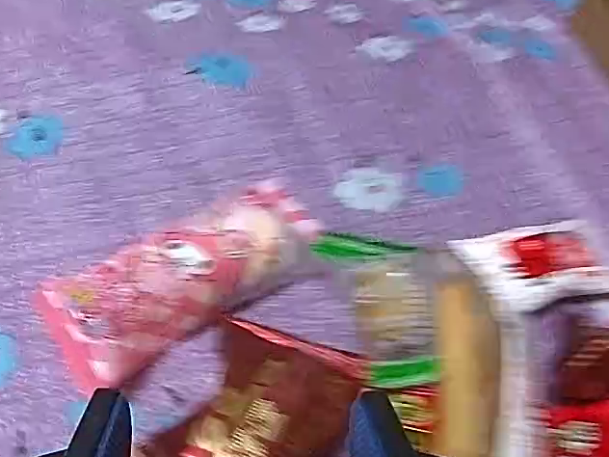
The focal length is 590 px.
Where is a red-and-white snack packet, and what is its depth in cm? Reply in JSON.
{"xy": [111, 317], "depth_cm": 16.4}
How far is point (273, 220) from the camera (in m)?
0.193
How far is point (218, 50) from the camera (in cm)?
27.1
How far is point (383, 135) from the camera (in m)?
0.243
